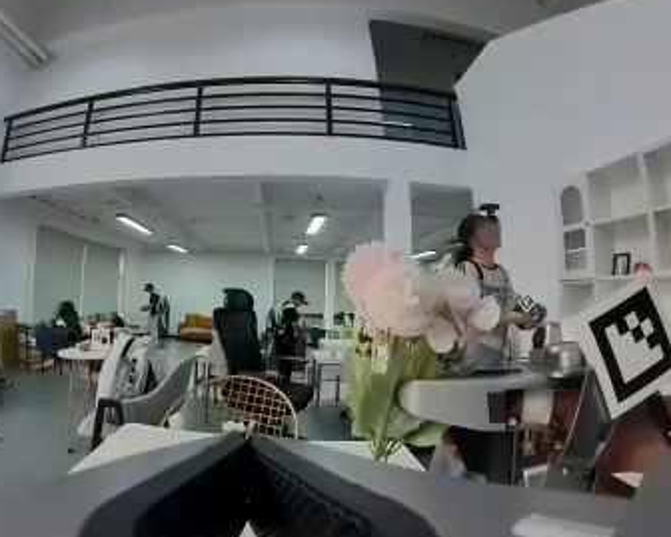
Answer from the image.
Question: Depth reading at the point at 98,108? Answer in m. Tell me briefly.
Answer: Roughly 2.8 meters from the viewpoint.

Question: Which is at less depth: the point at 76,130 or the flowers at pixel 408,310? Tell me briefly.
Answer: Looks like the flowers at pixel 408,310.

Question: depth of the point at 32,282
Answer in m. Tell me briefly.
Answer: 3.3 meters, roughly.

